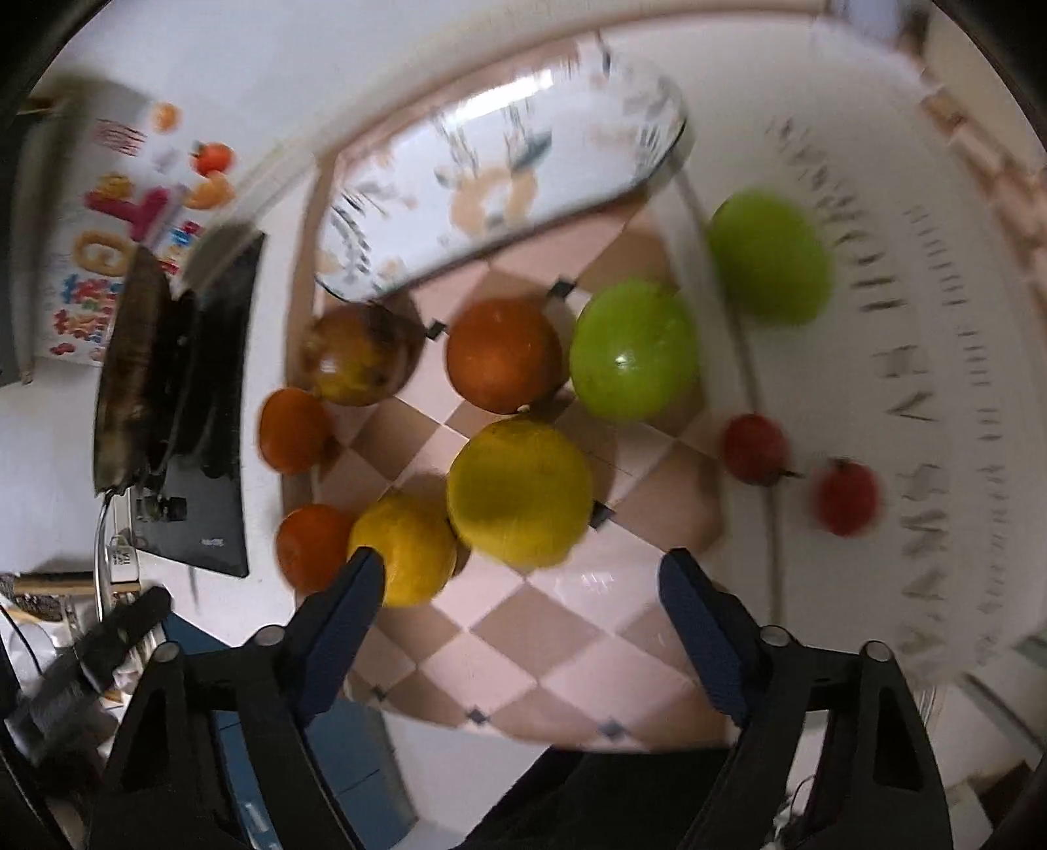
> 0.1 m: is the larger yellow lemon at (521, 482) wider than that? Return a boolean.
false
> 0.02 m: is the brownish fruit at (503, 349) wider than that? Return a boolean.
true
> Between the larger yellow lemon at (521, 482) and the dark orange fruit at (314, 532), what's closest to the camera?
the larger yellow lemon
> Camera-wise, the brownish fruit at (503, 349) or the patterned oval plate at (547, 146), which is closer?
the brownish fruit
